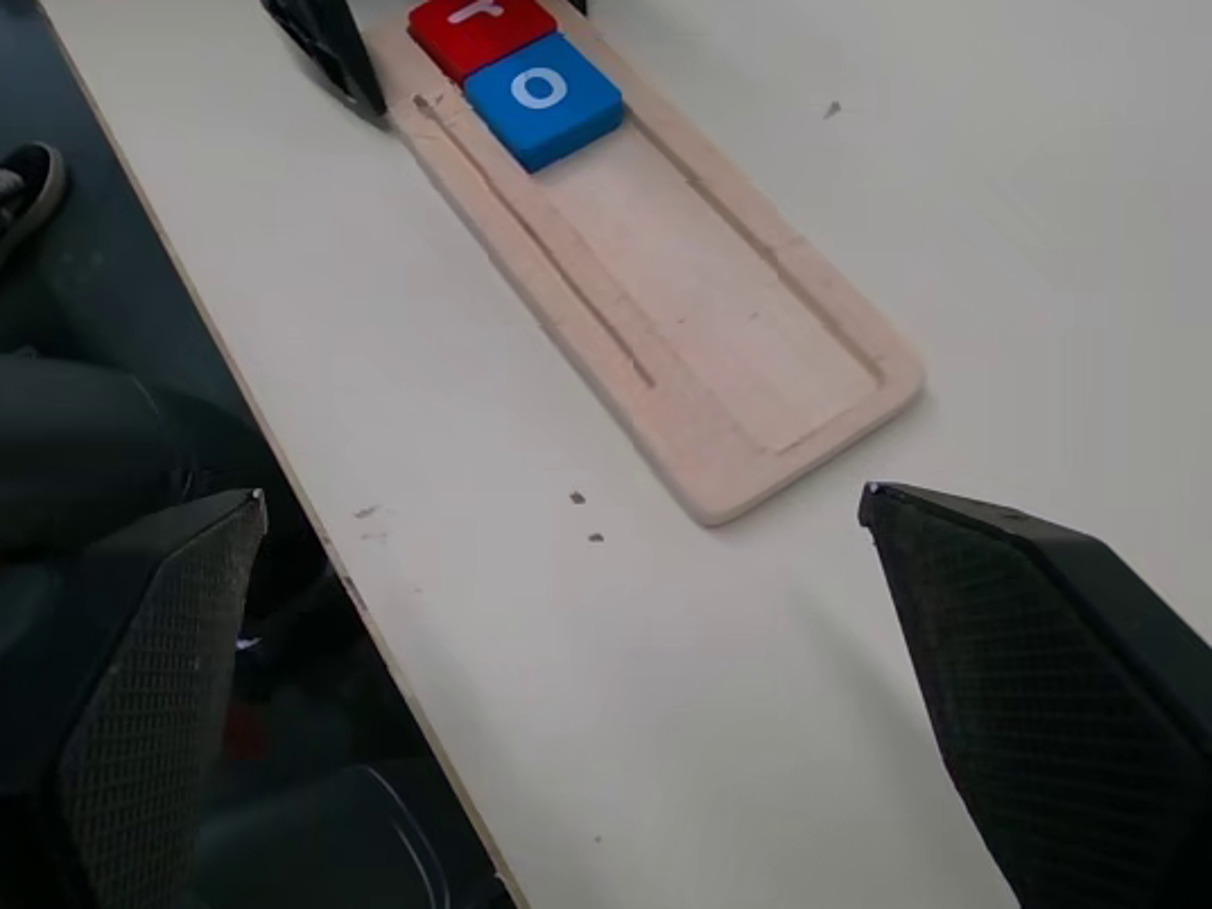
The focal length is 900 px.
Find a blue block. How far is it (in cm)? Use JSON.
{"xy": [546, 100], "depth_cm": 23.4}
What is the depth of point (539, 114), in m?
0.232
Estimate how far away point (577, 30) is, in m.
0.250
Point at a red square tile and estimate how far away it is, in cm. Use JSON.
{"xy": [485, 16], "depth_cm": 25.2}
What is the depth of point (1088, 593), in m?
0.070
